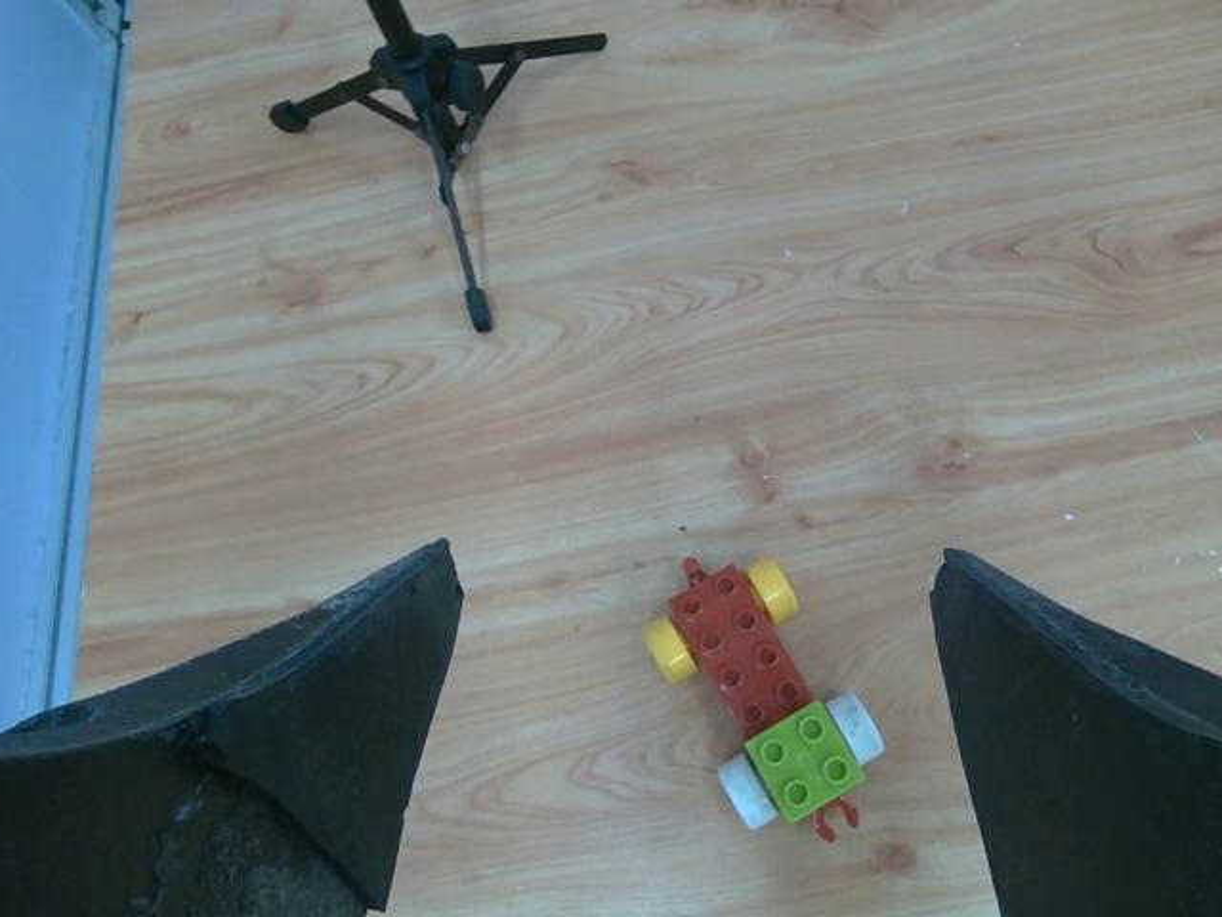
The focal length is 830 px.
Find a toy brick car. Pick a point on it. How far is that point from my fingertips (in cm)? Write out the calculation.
Where the fingertips would meet: pixel (694, 563), depth ≈ 14.9 cm
Toy brick car: pixel (814, 740), depth ≈ 29.2 cm
Ahead = object depth − fingertip depth = 29.2 − 14.9 = 14.3 cm
Right of the fingertips ≈ 4.1 cm
Down from the fingertips ≈ 7.9 cm
Distance = √(ahead² + right² + down²) = √(14.3² + 4.1² + 7.9²) = 16.8 cm
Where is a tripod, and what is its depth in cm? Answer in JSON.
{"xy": [426, 67], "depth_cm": 38.0}
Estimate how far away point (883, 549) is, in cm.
36.3
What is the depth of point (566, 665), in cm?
35.7
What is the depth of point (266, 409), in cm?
40.8
